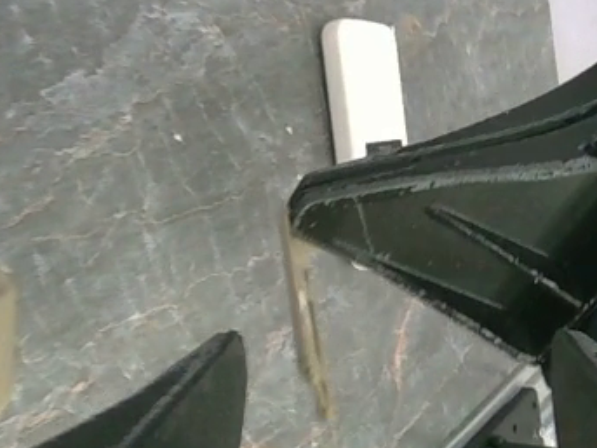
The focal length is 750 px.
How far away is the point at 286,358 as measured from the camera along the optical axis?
1.218ft

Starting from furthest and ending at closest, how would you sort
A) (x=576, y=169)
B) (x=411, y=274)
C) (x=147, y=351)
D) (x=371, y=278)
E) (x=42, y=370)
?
(x=371, y=278) > (x=147, y=351) > (x=42, y=370) > (x=411, y=274) > (x=576, y=169)

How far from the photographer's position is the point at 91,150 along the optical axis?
295mm

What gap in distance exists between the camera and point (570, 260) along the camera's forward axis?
0.640 ft

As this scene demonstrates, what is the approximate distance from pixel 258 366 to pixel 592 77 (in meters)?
0.216

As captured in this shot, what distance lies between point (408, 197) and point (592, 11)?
0.573m

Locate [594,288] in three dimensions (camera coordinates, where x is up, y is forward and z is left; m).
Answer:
(-0.017, 0.189, -0.078)

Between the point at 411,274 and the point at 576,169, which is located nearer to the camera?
the point at 576,169

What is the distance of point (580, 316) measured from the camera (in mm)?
190

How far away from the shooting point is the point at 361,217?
0.629 ft

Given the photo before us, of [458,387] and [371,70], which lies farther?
[458,387]

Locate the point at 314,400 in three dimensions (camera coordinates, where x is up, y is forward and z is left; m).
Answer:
(-0.090, 0.385, -0.009)

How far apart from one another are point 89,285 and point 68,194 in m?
0.034

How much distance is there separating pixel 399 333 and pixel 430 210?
10.65 inches

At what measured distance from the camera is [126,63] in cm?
30.9

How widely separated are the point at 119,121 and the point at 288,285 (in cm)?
11.7

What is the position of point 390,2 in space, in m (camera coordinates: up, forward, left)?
(0.134, 0.458, -0.057)

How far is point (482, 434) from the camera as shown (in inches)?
20.23

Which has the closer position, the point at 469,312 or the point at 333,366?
the point at 469,312

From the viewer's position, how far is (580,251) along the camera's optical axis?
19.3 cm

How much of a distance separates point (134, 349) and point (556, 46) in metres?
0.552

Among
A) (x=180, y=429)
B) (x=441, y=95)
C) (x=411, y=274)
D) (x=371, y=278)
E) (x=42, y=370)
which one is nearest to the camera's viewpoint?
(x=180, y=429)

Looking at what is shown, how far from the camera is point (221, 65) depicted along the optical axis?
348mm
